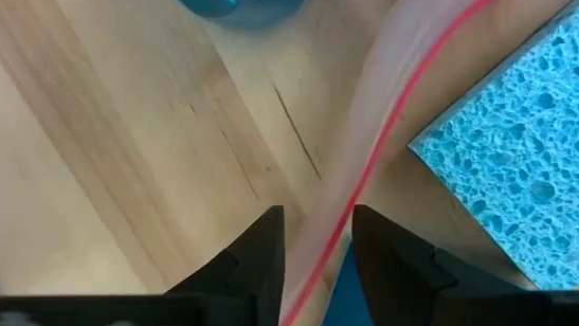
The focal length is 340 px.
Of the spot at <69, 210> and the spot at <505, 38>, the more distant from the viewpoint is the spot at <69, 210>.
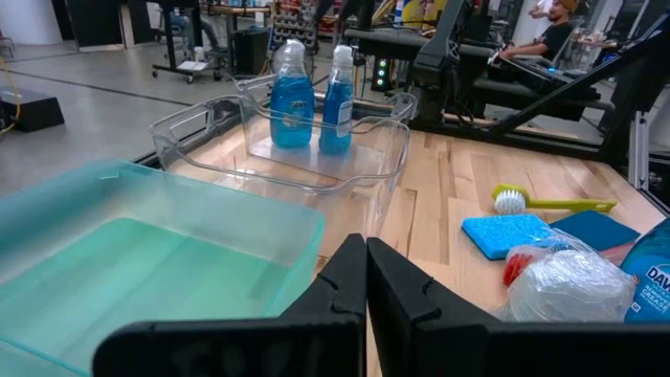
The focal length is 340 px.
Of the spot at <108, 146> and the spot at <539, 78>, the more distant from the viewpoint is the spot at <108, 146>.
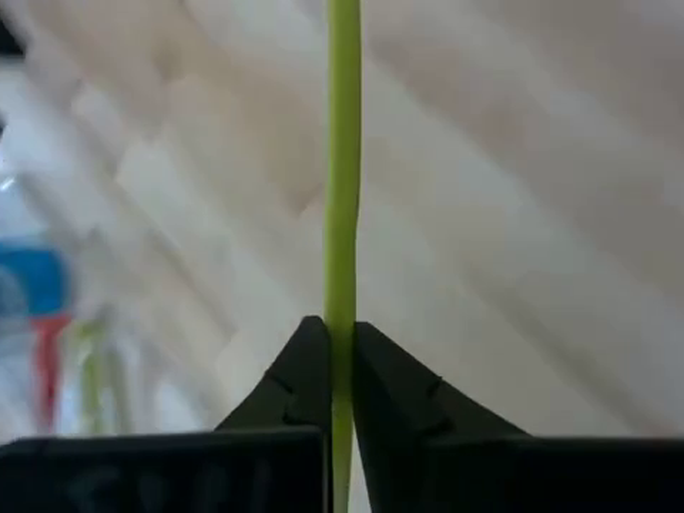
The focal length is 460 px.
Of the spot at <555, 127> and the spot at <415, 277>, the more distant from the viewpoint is the spot at <415, 277>.
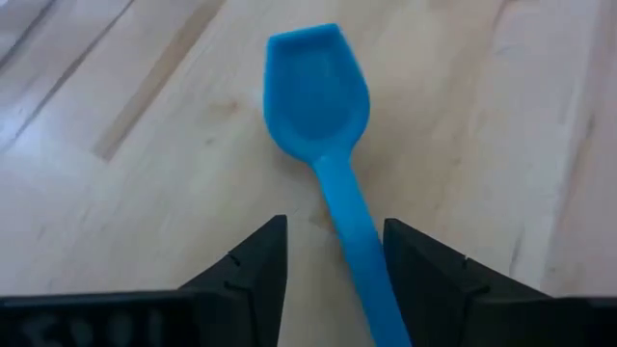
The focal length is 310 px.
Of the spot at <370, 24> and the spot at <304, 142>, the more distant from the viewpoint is the spot at <370, 24>.
